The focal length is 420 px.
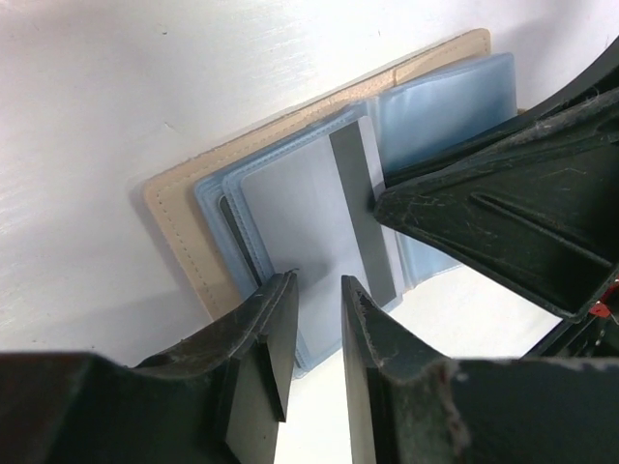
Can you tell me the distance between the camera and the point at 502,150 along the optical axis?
13.9cm

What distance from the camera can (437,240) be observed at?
0.155m

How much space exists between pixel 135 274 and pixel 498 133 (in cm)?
13.9

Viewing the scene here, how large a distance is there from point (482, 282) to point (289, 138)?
168 millimetres

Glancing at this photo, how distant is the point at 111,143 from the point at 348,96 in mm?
83

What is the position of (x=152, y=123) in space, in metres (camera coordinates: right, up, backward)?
(-0.045, 0.031, -0.123)

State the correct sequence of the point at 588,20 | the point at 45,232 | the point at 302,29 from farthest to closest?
the point at 588,20 > the point at 302,29 > the point at 45,232

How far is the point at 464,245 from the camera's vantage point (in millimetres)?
152

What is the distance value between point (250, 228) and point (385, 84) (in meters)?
0.078

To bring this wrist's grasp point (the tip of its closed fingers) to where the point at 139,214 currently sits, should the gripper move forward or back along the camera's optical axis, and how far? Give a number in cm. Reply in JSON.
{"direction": "back", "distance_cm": 2.1}

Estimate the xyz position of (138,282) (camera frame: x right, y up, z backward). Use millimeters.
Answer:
(-54, -16, -135)

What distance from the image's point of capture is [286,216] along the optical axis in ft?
0.482

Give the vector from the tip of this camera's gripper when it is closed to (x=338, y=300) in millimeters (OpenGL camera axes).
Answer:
(10, -10, -24)

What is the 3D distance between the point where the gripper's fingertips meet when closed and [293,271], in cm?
1.0

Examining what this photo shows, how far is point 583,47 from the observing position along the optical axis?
233 millimetres

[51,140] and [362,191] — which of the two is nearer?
[51,140]

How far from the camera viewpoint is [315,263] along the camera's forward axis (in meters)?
0.160

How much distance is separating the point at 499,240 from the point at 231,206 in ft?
0.309

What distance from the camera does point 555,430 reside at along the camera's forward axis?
0.092 feet

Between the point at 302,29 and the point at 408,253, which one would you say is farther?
the point at 408,253

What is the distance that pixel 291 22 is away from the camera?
0.136m

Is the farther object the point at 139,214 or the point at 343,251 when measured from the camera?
the point at 343,251

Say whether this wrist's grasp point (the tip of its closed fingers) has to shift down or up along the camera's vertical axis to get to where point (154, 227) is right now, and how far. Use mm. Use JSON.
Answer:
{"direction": "up", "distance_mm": 20}

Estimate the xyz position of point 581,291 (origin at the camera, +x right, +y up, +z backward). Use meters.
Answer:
(0.093, -0.020, -0.137)

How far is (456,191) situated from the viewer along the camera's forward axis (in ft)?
0.482

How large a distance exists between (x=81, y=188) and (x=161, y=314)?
0.048 metres

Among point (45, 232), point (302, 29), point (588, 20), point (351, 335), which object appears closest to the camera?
point (351, 335)
